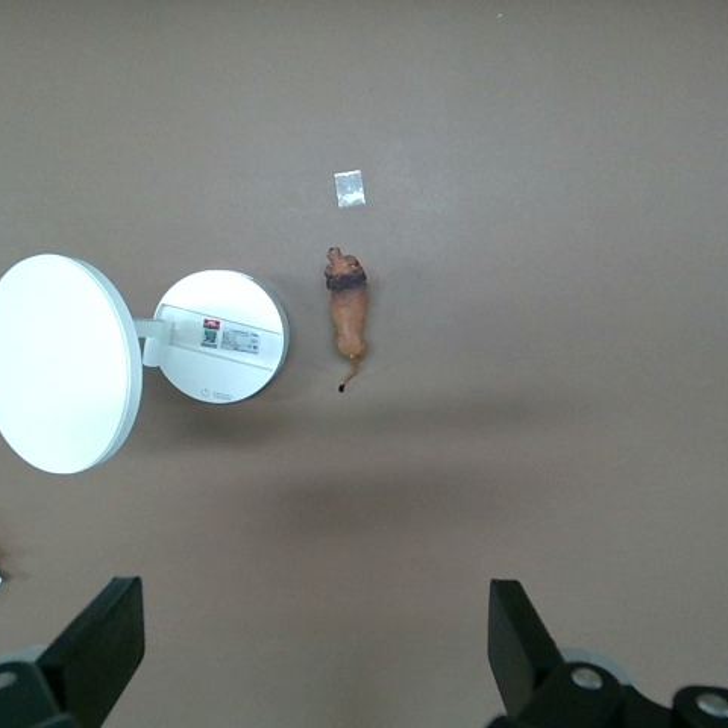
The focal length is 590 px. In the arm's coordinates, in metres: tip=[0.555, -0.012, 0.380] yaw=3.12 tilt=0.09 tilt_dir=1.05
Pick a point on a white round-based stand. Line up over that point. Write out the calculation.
White round-based stand: pixel (62, 360)
Where the gripper would land: (361, 369)
Gap right in the image ≈ -0.148 m
Gap up in the image ≈ 0.046 m
Image right, in the arm's axes = (cos(yaw), sin(yaw)) = (cos(3.12), sin(3.12)) = (-1.000, 0.022)
Image up, in the arm's axes = (-sin(yaw), cos(yaw)) = (-0.022, -1.000)
Move = gap right × image right + gap up × image up = -0.148 × (-1.000, 0.022) + 0.046 × (-0.022, -1.000) = (0.147, -0.049) m
Goal = tip + move = (0.555, -0.012) + (0.147, -0.049) = (0.702, -0.061) m
Length of the move = √(0.147² + (-0.049)²) = 0.155 m
Lined up before the move (within 0.02 m)? 0.155 ≥ 0.02, so no
